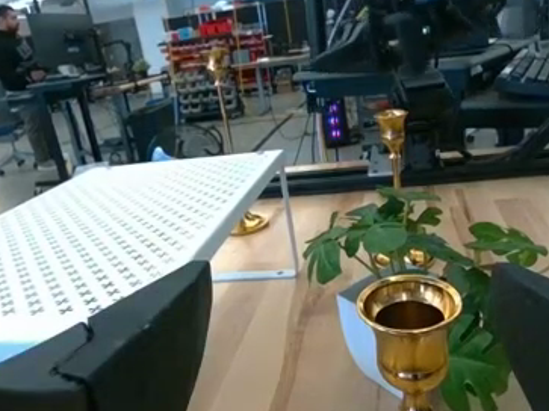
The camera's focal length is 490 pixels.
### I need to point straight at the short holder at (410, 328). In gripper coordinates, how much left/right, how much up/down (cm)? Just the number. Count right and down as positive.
(+2.3, +4.0)

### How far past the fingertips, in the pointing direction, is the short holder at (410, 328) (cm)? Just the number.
3.9

